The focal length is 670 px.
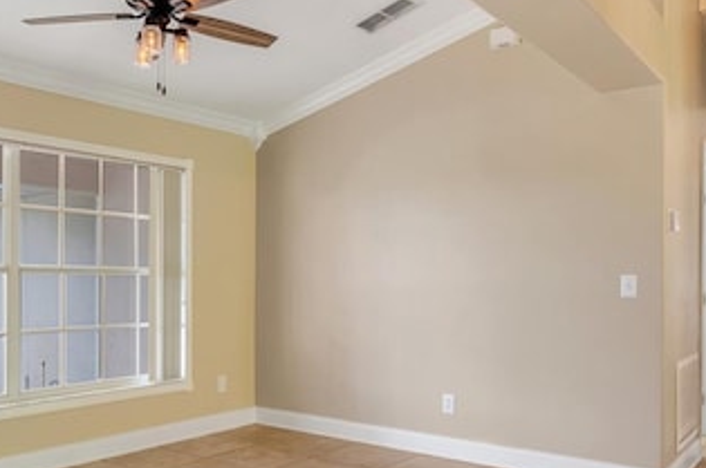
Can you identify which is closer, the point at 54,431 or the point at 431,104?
the point at 54,431

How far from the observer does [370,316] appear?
17.1 feet

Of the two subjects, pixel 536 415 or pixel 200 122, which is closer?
pixel 536 415

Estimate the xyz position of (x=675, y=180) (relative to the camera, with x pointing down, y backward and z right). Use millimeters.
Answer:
(-298, -4470, 1870)

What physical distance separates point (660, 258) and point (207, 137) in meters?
3.29

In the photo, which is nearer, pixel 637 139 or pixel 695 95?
pixel 637 139

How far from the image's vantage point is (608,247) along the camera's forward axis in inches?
171

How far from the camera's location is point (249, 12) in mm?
4044

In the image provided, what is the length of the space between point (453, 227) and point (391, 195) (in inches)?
22.1

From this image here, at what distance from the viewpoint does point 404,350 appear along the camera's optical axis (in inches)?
198

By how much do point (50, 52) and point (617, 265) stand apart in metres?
3.62

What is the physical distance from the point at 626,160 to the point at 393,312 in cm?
180

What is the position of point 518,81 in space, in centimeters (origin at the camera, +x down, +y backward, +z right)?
(-96, -470, 102)

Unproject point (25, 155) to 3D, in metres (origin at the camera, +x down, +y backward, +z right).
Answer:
(-0.52, -4.18, -2.15)

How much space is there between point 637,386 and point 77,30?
384cm

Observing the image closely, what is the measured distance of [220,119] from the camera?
18.1 feet

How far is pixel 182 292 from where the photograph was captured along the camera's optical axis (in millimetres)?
5154

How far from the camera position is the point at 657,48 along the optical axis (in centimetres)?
409

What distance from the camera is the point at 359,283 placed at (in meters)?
5.28

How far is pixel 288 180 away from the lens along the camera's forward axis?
226 inches

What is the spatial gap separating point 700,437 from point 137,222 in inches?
176
